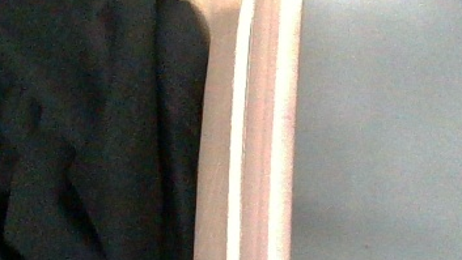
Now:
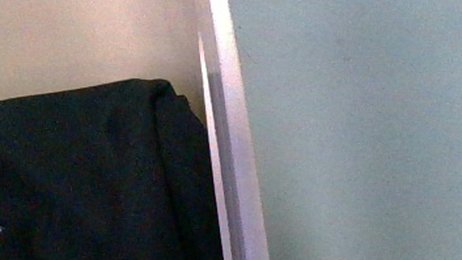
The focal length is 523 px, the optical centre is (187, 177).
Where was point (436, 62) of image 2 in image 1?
[457, 173]
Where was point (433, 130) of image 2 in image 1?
[436, 233]
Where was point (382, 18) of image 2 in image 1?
[425, 120]
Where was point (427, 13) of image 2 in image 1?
out of view
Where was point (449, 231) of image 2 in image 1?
out of view
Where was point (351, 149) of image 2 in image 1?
[364, 230]
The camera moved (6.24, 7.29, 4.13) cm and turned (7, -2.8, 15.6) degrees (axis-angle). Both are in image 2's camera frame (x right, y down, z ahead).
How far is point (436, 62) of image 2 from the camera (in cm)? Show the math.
Match in image 1: (457, 173)
Lens distortion: small
With the camera's turn undone = (457, 173) rotated by (-7, 2.8, -15.6) degrees = (487, 159)
Shift in y = 159 - 62 = 97 px
Pixels from centre = 159 - 177 = -18 px
Depth = (focal length × move down - pixels from centre × move ahead) / shift = (523 × 7.29 - (-18) × 4.13) / 97 = (3812.67 - (-74.34)) / 97 = 3887.01 / 97 = 40.1 cm
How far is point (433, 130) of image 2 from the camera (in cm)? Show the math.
Match in image 1: (436, 233)
Lens distortion: small
With the camera's turn undone = (436, 233) rotated by (-7, 2.8, -15.6) degrees = (486, 224)
Shift in y = 224 - 130 = 94 px
Pixels from centre = 224 - 177 = 47 px
Depth = (focal length × move down - pixels from centre × move ahead) / shift = (523 × 7.29 - 47 × 4.13) / 94 = (3812.67 - 194.11) / 94 = 3618.56 / 94 = 38.5 cm
